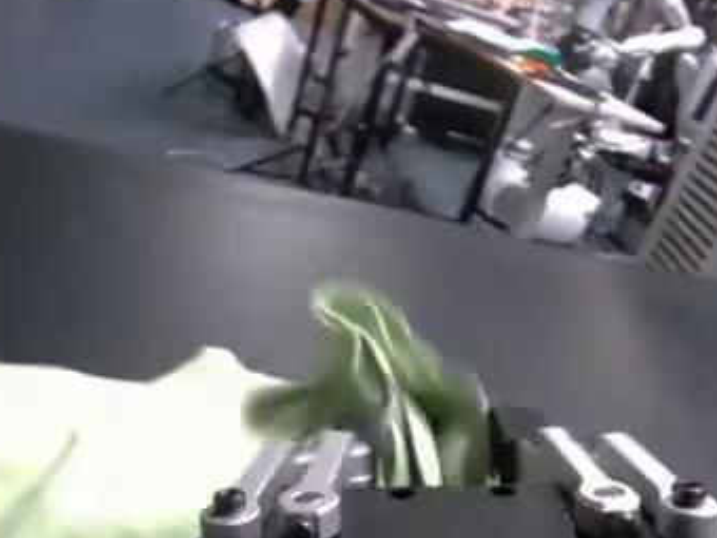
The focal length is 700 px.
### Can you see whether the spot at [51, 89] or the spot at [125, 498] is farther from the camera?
spot at [51, 89]

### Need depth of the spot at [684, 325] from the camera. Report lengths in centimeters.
61.1

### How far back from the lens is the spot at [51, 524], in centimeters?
25.1

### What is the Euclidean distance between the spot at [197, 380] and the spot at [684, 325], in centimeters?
46.1

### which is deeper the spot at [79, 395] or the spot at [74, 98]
spot at [74, 98]

